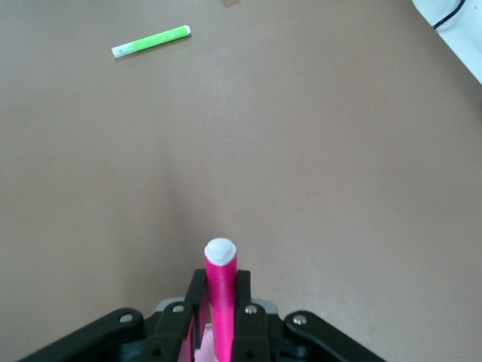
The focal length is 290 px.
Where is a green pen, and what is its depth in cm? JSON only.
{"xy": [181, 32], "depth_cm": 47.5}
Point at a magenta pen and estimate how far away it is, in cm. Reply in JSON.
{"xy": [220, 250], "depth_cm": 14.5}
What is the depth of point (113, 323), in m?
0.106
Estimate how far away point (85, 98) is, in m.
0.443
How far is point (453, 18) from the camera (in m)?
0.459
